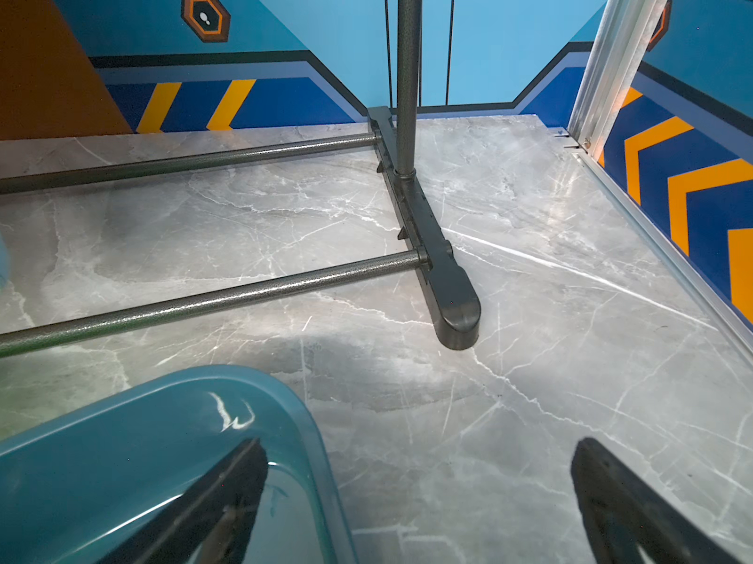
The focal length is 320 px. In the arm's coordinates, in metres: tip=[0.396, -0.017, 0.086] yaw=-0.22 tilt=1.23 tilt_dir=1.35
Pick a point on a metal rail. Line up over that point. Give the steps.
Metal rail: pixel (106, 171)
Spot straight below the gripper: (420, 508)
Gap right in the picture ≈ -0.318 m
Gap up in the picture ≈ 0.259 m
Picture right, in the arm's axes = (cos(yaw), sin(yaw)) = (cos(-0.22), sin(-0.22)) = (0.976, -0.218)
Picture up, in the arm's axes = (-sin(yaw), cos(yaw)) = (0.218, 0.976)
Move = gap right × picture right + gap up × picture up = -0.318 × (0.976, -0.218) + 0.259 × (0.218, 0.976) = (-0.254, 0.322) m
Target = tip + move = (0.396, -0.017) + (-0.254, 0.322) = (0.142, 0.305) m
Distance to move = √((-0.254)² + 0.322²) = 0.410 m
Already lined up (within 0.02 m)? 0.410 ≥ 0.02, so no
